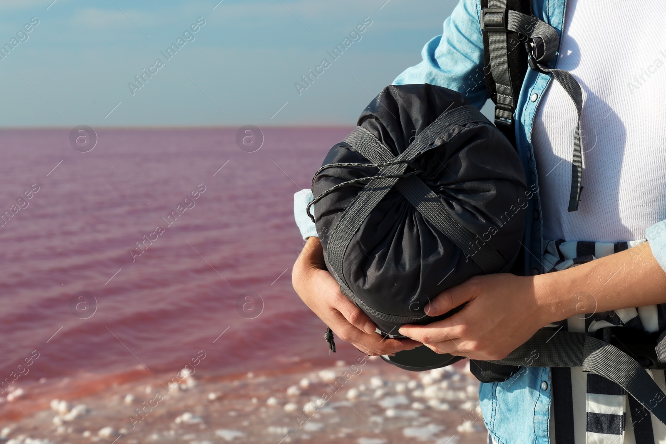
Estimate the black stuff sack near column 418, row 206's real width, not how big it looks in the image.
It's about 20.2 cm across.
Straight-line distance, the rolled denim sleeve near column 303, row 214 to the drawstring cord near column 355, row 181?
Just about 21.6 cm.
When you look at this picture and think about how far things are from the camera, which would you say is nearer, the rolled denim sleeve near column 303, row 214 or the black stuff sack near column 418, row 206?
Closer: the black stuff sack
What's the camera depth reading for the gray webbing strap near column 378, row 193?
Depth: 71.5 cm.
